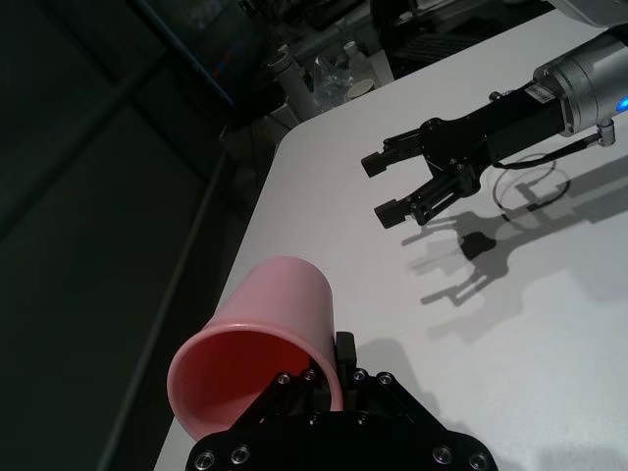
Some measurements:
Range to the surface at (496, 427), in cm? 26.3 cm
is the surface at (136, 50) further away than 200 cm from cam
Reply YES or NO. NO
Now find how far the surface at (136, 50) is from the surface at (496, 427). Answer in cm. 155.7 cm
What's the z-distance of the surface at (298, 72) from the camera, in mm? 1113 mm
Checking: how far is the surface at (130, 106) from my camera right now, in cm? 125.2 cm
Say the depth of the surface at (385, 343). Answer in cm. 35.4 cm
